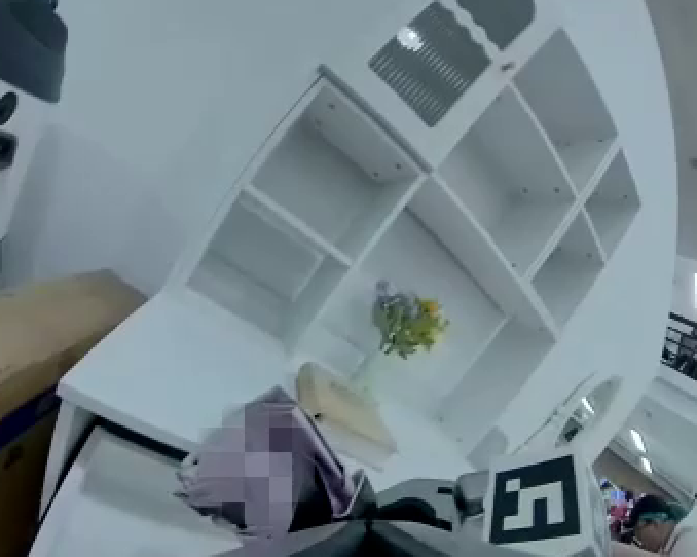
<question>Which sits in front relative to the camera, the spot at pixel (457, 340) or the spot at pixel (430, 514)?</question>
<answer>the spot at pixel (430, 514)</answer>
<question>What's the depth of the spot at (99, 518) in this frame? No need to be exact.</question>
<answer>26 cm</answer>
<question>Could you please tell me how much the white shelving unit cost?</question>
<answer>I'm afraid the photo can't tell me what the shelving unit cost.</answer>
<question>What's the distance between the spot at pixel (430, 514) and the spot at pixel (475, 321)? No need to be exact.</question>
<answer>103 cm</answer>
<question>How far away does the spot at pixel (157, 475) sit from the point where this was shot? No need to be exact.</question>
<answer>34 cm</answer>
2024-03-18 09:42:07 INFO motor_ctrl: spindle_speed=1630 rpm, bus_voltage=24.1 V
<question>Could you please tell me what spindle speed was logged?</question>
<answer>The logged spindle speed was 1630 rpm.</answer>
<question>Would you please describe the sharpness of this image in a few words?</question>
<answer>Rather soft and slightly blurry.</answer>
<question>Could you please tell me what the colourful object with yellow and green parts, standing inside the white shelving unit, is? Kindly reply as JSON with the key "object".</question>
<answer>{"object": "bunch of flowers"}</answer>
